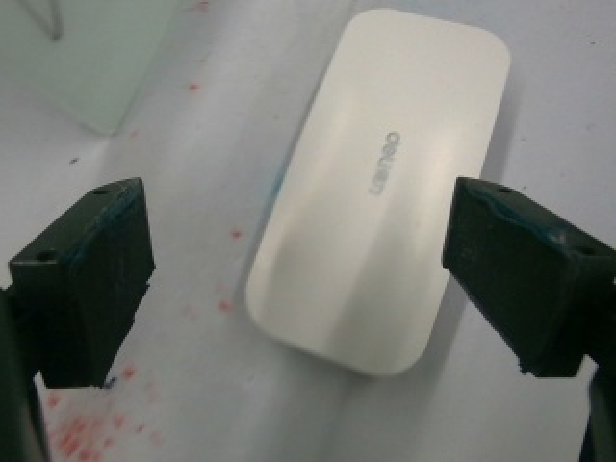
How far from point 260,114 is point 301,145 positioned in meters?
0.04

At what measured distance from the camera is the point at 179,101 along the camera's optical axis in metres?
0.19

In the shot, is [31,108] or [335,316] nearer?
[335,316]

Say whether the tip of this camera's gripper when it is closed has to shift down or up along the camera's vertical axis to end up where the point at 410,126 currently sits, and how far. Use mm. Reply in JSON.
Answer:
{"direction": "up", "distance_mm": 31}

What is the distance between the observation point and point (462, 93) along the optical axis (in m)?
0.15

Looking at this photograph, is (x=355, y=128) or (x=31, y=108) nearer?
(x=355, y=128)

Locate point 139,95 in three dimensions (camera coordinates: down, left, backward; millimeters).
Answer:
(-63, 78, -188)

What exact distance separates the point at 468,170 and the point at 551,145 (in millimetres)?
53

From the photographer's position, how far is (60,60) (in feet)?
0.51

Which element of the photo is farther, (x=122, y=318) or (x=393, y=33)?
(x=393, y=33)

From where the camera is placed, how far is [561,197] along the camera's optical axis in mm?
164

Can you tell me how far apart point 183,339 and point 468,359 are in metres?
0.11

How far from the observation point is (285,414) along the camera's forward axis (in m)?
0.15

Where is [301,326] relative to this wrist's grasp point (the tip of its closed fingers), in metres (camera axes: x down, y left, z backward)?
(0.036, -0.001, -0.030)

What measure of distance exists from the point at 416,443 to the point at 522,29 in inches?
6.73

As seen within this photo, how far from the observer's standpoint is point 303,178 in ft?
0.47

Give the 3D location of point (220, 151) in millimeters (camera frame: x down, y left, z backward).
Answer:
(-35, 38, -179)

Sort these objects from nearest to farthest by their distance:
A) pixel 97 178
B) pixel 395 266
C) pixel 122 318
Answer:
1. pixel 122 318
2. pixel 395 266
3. pixel 97 178

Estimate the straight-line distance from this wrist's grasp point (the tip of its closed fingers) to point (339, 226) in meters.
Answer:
0.03

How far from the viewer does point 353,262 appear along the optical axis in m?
0.14

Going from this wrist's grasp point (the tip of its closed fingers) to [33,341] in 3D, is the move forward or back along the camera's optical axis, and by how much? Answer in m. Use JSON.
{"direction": "back", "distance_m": 0.039}

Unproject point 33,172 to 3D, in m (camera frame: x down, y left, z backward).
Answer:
(-0.027, 0.126, -0.183)

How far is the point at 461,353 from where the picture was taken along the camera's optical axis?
6.07 inches

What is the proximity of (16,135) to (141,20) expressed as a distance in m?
0.08

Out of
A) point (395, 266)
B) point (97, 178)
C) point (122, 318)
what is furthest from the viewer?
point (97, 178)

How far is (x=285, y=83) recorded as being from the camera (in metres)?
0.18

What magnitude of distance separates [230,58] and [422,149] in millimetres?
101
